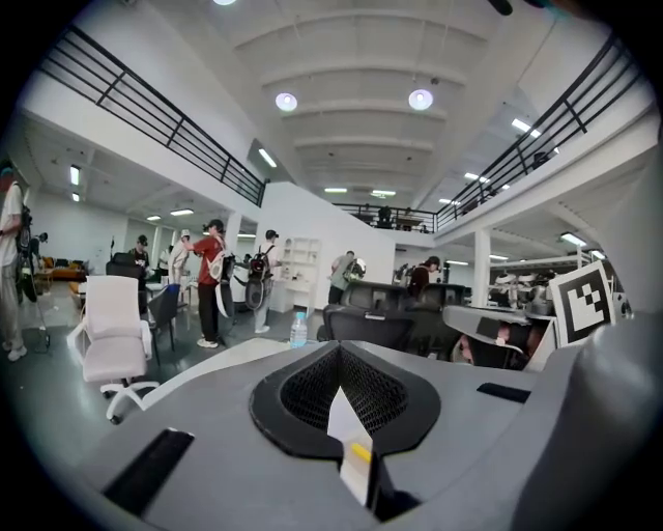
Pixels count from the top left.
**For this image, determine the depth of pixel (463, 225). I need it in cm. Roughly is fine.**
332 cm.

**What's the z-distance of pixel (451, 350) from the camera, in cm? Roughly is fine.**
98 cm.

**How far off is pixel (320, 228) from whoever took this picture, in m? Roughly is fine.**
3.82 m.

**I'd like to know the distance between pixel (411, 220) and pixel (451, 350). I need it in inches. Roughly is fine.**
190 in.

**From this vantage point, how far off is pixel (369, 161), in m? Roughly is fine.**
5.22 m.

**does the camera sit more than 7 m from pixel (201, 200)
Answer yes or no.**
No.

